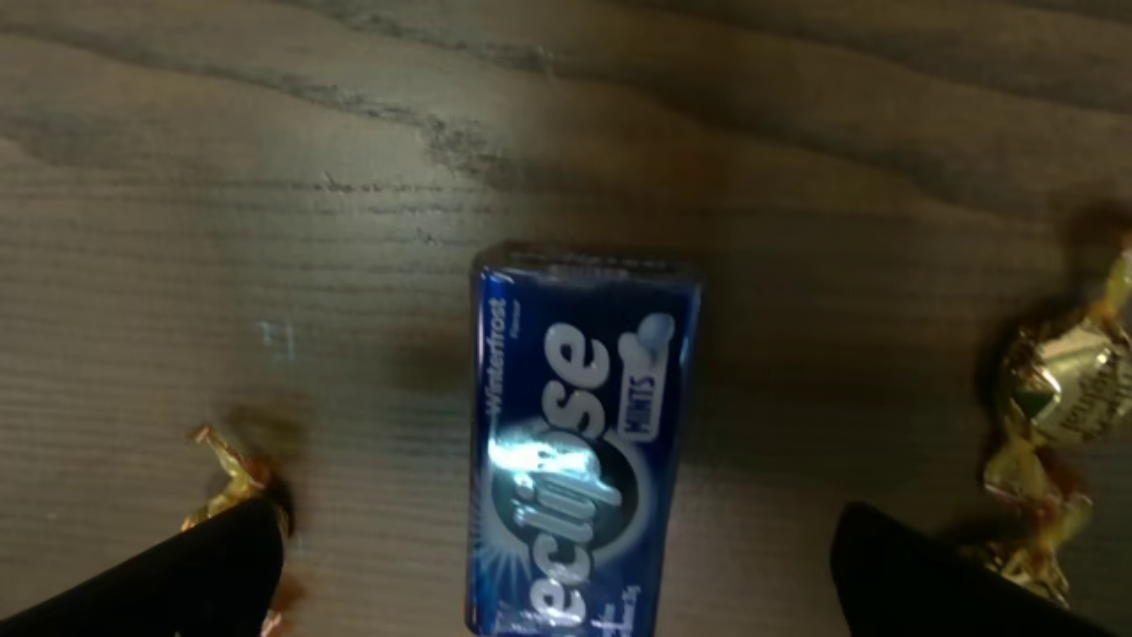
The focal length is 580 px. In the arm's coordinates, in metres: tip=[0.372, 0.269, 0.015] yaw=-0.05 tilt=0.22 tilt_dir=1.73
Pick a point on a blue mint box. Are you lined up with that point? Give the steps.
Blue mint box: pixel (575, 469)
Going straight down, the gripper lands at: (566, 486)
Gap right in the picture ≈ 0.001 m
Gap up in the picture ≈ 0.003 m
Picture right, in the arm's axes = (cos(yaw), sin(yaw)) = (cos(-0.05), sin(-0.05)) = (0.999, -0.050)
Picture up, in the arm's axes = (-sin(yaw), cos(yaw)) = (0.050, 0.999)
Move = gap right × picture right + gap up × picture up = 0.001 × (0.999, -0.050) + 0.003 × (0.050, 0.999) = (0.001, 0.003) m
Target = tip + move = (0.372, 0.269) + (0.001, 0.003) = (0.373, 0.272) m
Distance to move = √(0.001² + 0.003²) = 0.003 m
Lined up (within 0.02 m)? 0.003 < 0.02, so yes
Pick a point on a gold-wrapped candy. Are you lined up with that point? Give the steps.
Gold-wrapped candy: pixel (1044, 425)
Going straight down, the gripper lands at: (566, 486)
Gap right in the picture ≈ 0.093 m
Gap up in the picture ≈ 0.008 m
Picture right, in the arm's axes = (cos(yaw), sin(yaw)) = (cos(-0.05), sin(-0.05)) = (0.999, -0.050)
Picture up, in the arm's axes = (-sin(yaw), cos(yaw)) = (0.050, 0.999)
Move = gap right × picture right + gap up × picture up = 0.093 × (0.999, -0.050) + 0.008 × (0.050, 0.999) = (0.093, 0.003) m
Target = tip + move = (0.372, 0.269) + (0.093, 0.003) = (0.465, 0.272) m
Distance to move = √(0.093² + 0.003²) = 0.093 m
Lined up (within 0.02 m)? 0.093 ≥ 0.02, so no
